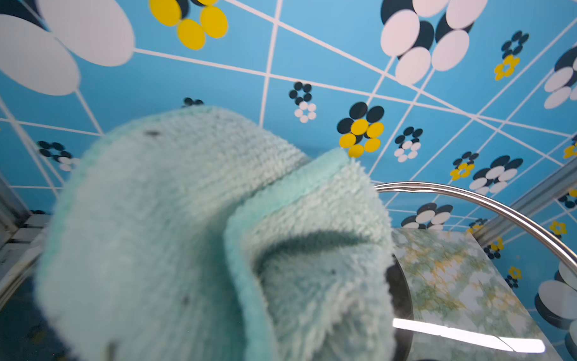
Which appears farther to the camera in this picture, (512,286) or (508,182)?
(512,286)

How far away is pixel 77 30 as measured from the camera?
25.7cm

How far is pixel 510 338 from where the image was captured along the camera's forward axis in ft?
1.62

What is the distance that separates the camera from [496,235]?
2.161 ft

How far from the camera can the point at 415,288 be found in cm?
52.1

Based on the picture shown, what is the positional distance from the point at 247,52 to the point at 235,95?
2.52 inches

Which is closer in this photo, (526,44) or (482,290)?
(526,44)

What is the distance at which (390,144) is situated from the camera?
1.385ft

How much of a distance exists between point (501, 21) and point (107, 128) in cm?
61.9

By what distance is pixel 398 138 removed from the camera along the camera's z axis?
0.41 m

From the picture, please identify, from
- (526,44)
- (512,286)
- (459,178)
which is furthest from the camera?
(512,286)

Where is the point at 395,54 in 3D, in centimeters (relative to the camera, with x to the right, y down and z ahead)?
(16.1, -17.7, 30.3)

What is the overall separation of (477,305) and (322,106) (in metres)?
0.60

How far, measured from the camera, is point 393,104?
1.183ft

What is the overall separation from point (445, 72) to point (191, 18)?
0.39 m

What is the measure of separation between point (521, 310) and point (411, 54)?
67.7 centimetres

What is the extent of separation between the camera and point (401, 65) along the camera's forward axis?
1.035 ft

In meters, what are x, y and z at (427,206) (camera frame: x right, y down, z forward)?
(0.384, 0.067, 0.585)

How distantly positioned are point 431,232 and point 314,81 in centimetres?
59.4

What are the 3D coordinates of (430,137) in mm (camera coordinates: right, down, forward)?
(288, -81, 420)

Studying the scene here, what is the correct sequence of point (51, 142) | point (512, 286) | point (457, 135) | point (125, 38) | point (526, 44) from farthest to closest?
1. point (512, 286)
2. point (457, 135)
3. point (51, 142)
4. point (526, 44)
5. point (125, 38)

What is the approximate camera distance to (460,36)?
0.961 ft
